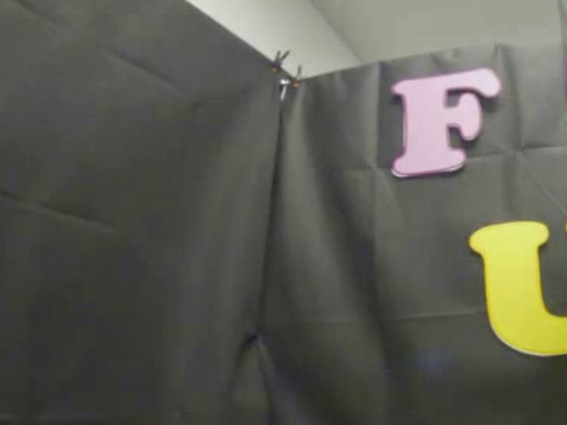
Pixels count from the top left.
For the spot at <189, 364> and the spot at <199, 27>, which is farther from the camera? The spot at <199, 27>, it's more distant.
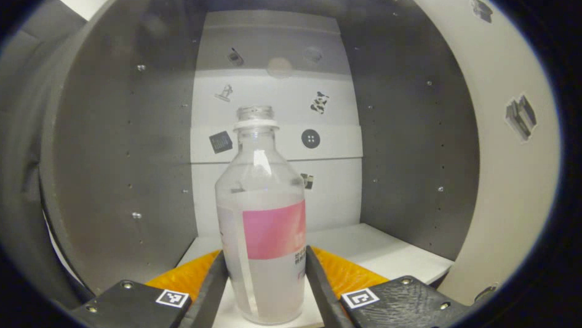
For the bottle at pixel <262, 223> and the white shelf at pixel <372, 248>, which is farther from the camera? The white shelf, it's more distant.
